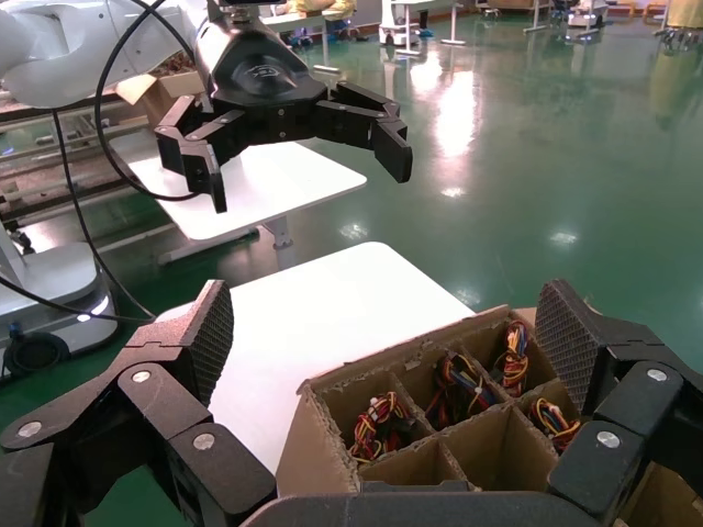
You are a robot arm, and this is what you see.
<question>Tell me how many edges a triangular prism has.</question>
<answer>A triangular prism has nine edges.</answer>
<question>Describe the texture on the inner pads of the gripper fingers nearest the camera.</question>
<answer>Fine raised grid</answer>
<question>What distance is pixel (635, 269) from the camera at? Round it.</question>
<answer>About 2.19 meters.</answer>
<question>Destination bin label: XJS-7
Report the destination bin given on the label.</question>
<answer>The destination bin is XJS-7.</answer>
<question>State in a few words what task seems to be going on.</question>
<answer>Robot sorting bundled wires</answer>
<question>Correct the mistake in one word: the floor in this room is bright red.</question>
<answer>Green</answer>
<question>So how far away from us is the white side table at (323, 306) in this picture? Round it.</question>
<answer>About 1.02 meters.</answer>
